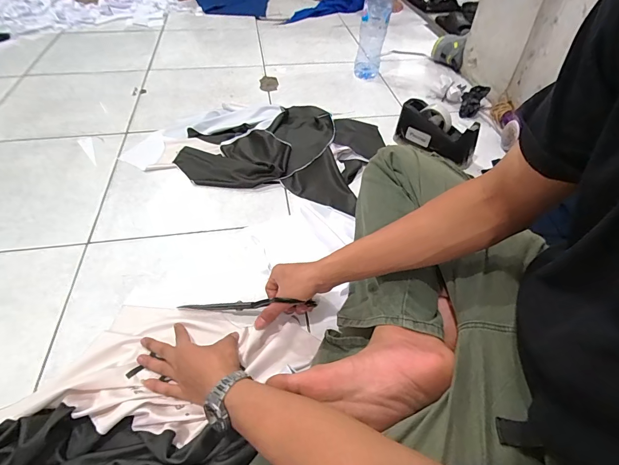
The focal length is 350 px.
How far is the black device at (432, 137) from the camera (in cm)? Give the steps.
Opposite edges: (399, 116), (475, 147)
Real size ≈ 20.4 cm
Size in the image = √((475 - 399)² + (147 - 116)²) = 82 px
Depth = focal length · real size / size in the image = 350 · 20.4 / 82 = 87.1 cm
